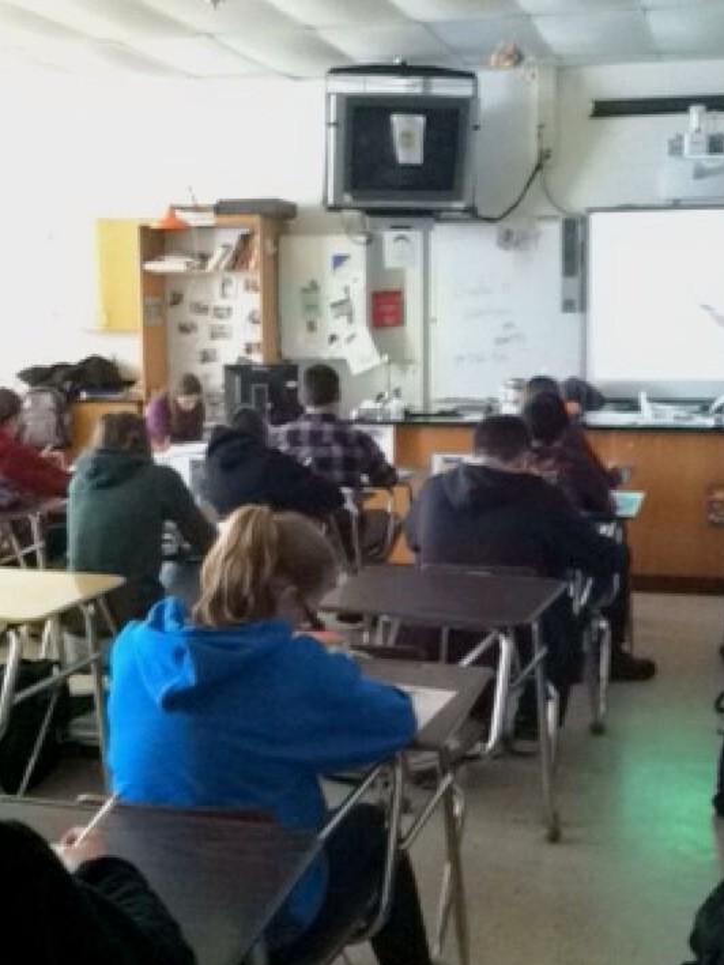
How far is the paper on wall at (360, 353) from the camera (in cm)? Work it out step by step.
Edges: (351, 330), (370, 371)
Actual size: about 28.7 cm
Size in the image = sqrt((370 - 351)^2 + (371 - 330)^2) = 45 px
Focal length: about 1350 px
Distance from the camera = focal length * actual size / size in the image = 1350 * 28.7 / 45 = 861.0 cm
